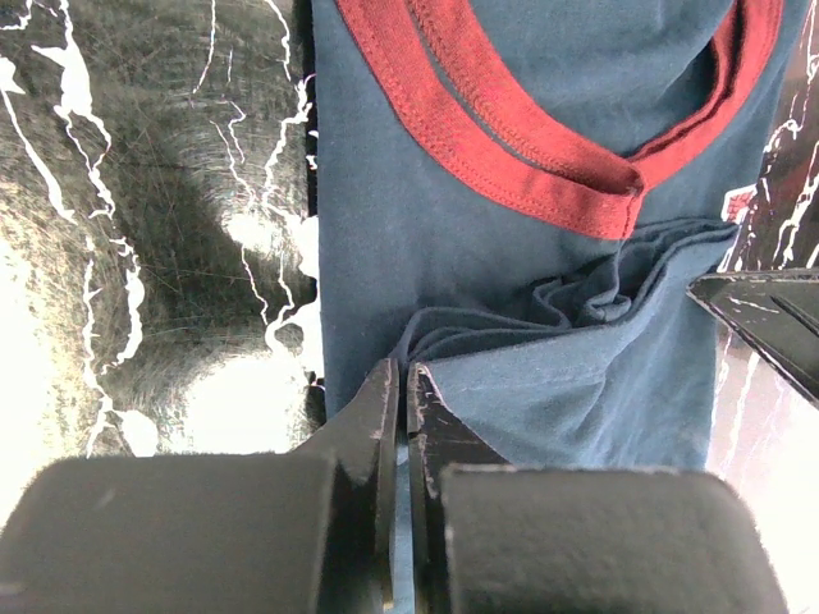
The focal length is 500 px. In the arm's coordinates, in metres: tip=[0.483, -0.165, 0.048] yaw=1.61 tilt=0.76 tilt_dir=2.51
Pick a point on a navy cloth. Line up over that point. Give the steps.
Navy cloth: at (561, 339)
Where the gripper would land: (361, 344)
Offset right in the picture ≈ 0.067 m
Offset up in the picture ≈ -0.001 m
Picture right, in the arm's axes = (cos(yaw), sin(yaw)) = (cos(1.61), sin(1.61)) = (-0.039, 0.999)
Picture up, in the arm's axes = (-sin(yaw), cos(yaw)) = (-0.999, -0.039)
Move = offset right * picture right + offset up * picture up = 0.067 * (-0.039, 0.999) + (-0.001) * (-0.999, -0.039) = (-0.002, 0.067) m
New position = tip + move = (0.483, -0.165) + (-0.002, 0.067) = (0.481, -0.098) m
Distance to move = sqrt((-0.002)^2 + 0.067^2) = 0.067 m
Lined up before moving (within 0.02 m)? 0.067 >= 0.02, so no
